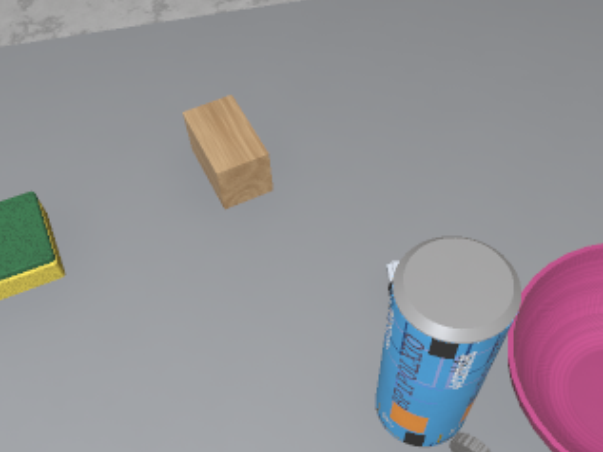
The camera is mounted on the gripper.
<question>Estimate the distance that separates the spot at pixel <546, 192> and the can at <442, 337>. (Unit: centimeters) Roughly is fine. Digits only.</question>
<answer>25</answer>
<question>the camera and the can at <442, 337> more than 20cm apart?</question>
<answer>yes</answer>
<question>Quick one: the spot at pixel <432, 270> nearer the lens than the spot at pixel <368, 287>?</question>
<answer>yes</answer>
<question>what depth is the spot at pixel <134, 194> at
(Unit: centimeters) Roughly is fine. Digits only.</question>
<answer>48</answer>
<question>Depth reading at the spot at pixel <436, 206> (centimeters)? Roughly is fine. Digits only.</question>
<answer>46</answer>
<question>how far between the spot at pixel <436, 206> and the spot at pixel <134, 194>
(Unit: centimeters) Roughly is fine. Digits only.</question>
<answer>22</answer>
